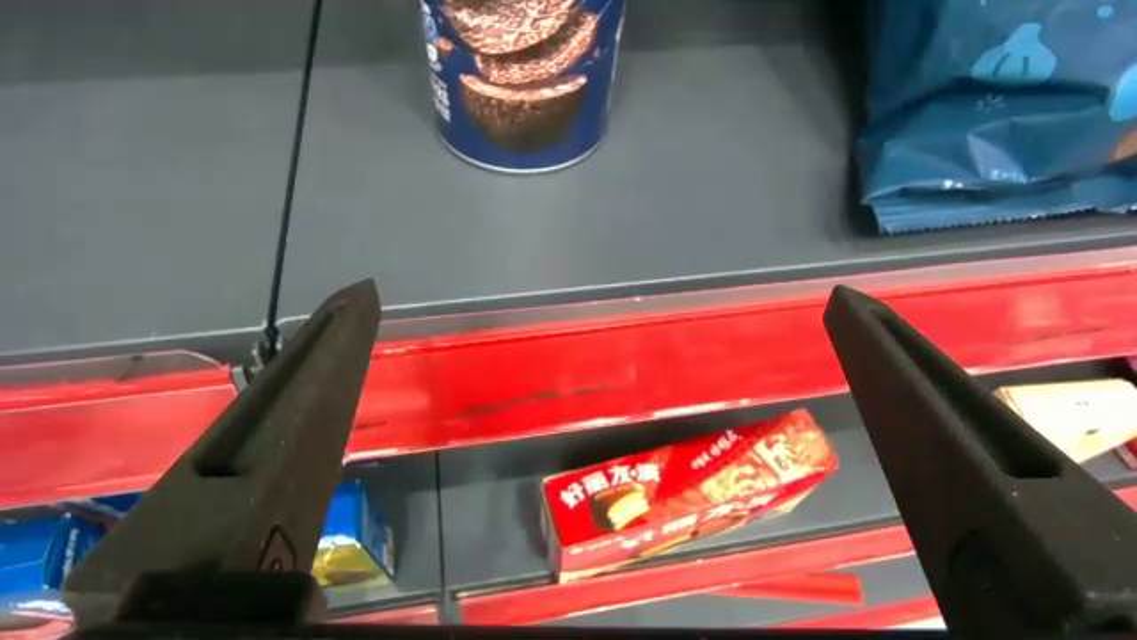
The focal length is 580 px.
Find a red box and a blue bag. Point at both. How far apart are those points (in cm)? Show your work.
Red box: pixel (693, 500), depth ≈ 45.3 cm
Blue bag: pixel (997, 107), depth ≈ 17.9 cm
Gap in the image plane ≈ 21.2 cm
Depth gap = 45.3 − 17.9 = 27.4 cm
Straight-line distance = √(gap in the image plane² + depth gap²) = √(21.2² + 27.4²) = 34.6 cm
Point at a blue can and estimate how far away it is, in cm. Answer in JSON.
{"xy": [521, 80], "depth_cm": 19.0}
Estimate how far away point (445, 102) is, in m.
0.207
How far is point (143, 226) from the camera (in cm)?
19.1
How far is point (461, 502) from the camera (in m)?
0.551
